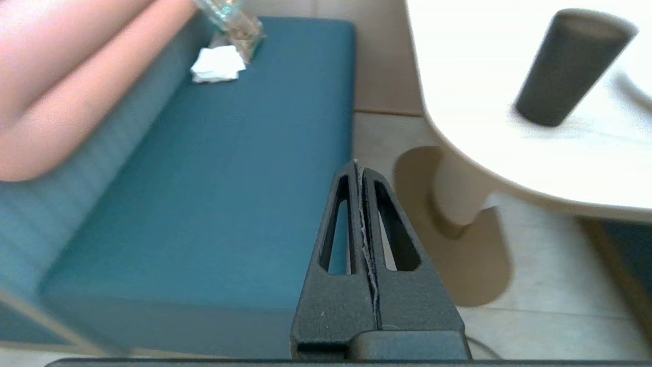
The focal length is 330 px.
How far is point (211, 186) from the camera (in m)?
0.72
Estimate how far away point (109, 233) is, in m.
0.64
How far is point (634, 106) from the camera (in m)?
0.46
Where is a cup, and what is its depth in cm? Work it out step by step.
Location: (570, 67)
Opposite edges: (542, 42), (593, 84)
Apparent size = √((593 - 542)² + (84 - 42)²) = 66 px
True size ≈ 7.6 cm
Distance from the camera = focal length · true size / apparent size = 330 · 7.6 / 66 = 38.0 cm
